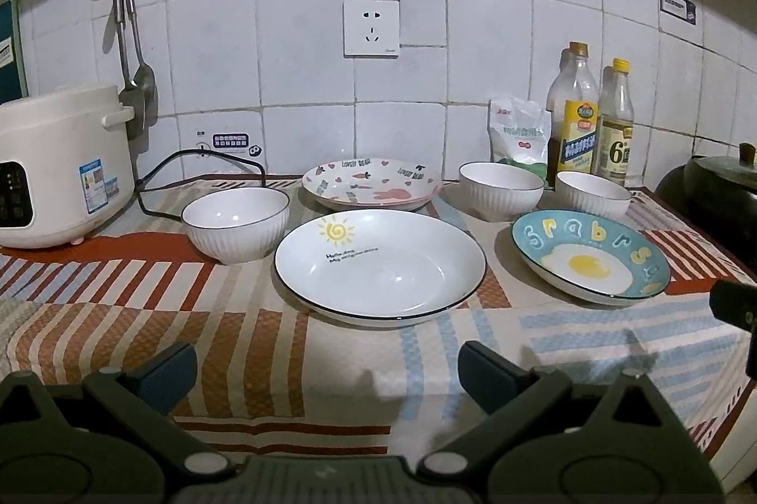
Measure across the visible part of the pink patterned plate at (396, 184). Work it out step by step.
True size ≈ 20.1 cm
Opposite edges: (302, 183), (441, 184)
Size in the image = sqrt((441 - 302)^2 + (184 - 183)^2) = 139 px
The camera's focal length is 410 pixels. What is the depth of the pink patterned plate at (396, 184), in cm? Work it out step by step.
Distance = focal length * true size / size in the image = 410 * 20.1 / 139 = 59.3 cm
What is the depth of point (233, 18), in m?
0.571
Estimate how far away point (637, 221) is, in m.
0.511
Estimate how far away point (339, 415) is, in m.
0.300
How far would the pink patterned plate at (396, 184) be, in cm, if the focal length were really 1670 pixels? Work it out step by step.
Distance = focal length * true size / size in the image = 1670 * 20.1 / 139 = 241.5 cm
